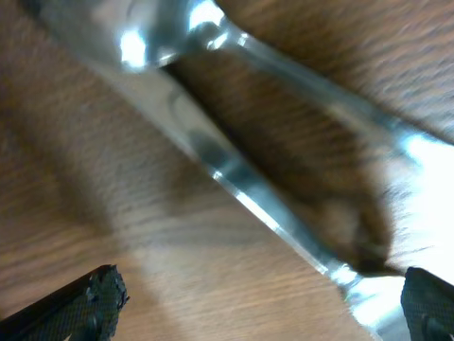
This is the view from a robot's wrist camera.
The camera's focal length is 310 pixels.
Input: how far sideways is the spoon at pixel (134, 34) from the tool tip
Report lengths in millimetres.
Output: left by 34 millimetres
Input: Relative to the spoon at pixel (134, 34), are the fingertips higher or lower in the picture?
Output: lower
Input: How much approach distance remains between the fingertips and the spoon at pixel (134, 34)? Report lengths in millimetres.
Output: ~18 millimetres
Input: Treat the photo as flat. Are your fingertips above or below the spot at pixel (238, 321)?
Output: above
